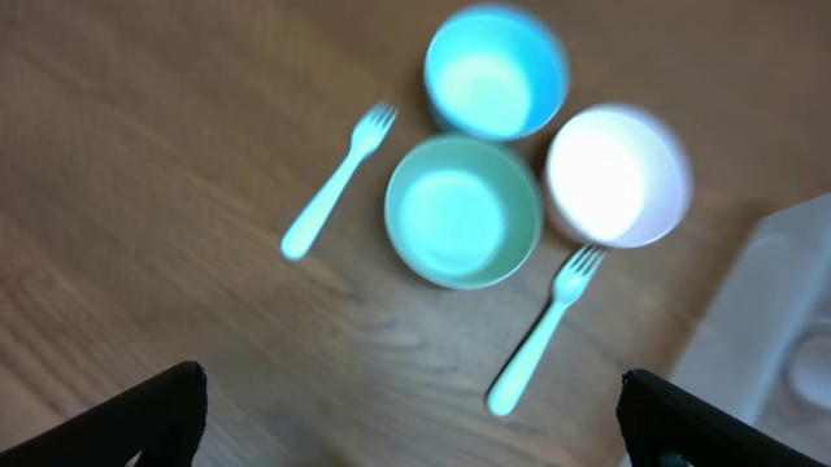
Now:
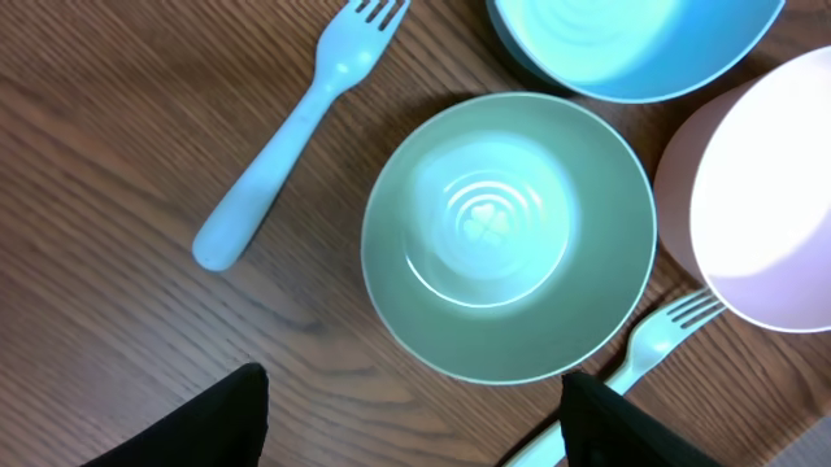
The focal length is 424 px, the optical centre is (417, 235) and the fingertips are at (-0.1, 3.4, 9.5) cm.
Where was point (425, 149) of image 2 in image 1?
[409, 179]
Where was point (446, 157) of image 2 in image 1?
[421, 183]
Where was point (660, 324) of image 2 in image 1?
[568, 276]
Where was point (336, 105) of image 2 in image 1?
[360, 167]
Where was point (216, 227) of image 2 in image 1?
[294, 233]
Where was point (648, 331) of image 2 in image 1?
[563, 281]
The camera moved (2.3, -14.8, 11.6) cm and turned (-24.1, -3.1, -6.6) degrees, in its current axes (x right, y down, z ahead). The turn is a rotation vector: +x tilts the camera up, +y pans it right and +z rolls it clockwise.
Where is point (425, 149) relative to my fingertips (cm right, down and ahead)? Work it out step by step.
Same point in image 1: (409, 179)
Lens distortion: small
With the camera's turn undone = (409, 179) rotated by (24.1, 3.1, 6.6) degrees = (452, -25)
Disparity in y = -25 − 149 = -174 px
Pixels from centre = -25 − 235 = -260 px
Depth = (focal length × move down − pixels from centre × move ahead) / disparity = (424 × (-14.8) − (-260) × 11.6) / (-174) = (-6275.2 − (-3016)) / (-174) = -3259.2 / (-174) = 18.7 cm
Right of the camera = (x − centre x) × depth / focal length = (425 − 417) × 18.7 / 424 = 0.4 cm
Down from the camera = (y − centre y) × depth / focal length = (149 − 235) × 18.7 / 424 = -3.8 cm
Offset = (right, down, depth) − fingertips = (0.4, -3.8, 18.7) − (-0.1, 3.4, 9.5) = (0.5, -7.2, 9.2) cm
Would the fingertips close on that exact spot? no
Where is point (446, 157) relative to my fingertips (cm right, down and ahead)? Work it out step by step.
Same point in image 1: (421, 183)
Lens distortion: small
With the camera's turn undone = (421, 183) rotated by (24.1, 3.1, 6.6) degrees = (465, -18)
Disparity in y = -18 − 157 = -175 px
Pixels from centre = -18 − 235 = -253 px
Depth = (focal length × move down − pixels from centre × move ahead) / disparity = (424 × (-14.8) − (-253) × 11.6) / (-175) = (-6275.2 − (-2934.8)) / (-175) = -3340.4 / (-175) = 19.1 cm
Right of the camera = (x − centre x) × depth / focal length = (446 − 417) × 19.1 / 424 = 1.3 cm
Down from the camera = (y − centre y) × depth / focal length = (157 − 235) × 19.1 / 424 = -3.5 cm
Offset = (right, down, depth) − fingertips = (1.3, -3.5, 19.1) − (-0.1, 3.4, 9.5) = (1.4, -6.9, 9.6) cm
Would the fingertips close on that exact spot? no
